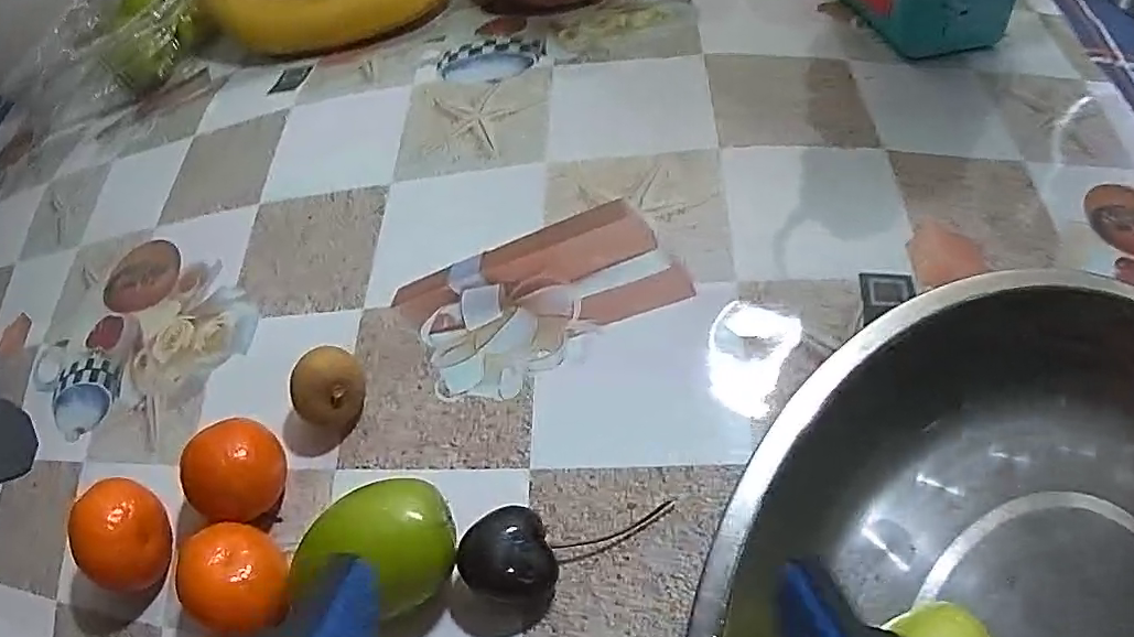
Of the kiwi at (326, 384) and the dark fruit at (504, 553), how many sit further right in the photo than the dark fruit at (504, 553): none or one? none
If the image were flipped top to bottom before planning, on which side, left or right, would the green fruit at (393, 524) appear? left
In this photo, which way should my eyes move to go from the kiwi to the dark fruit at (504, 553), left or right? right
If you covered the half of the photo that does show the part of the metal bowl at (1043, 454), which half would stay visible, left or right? left
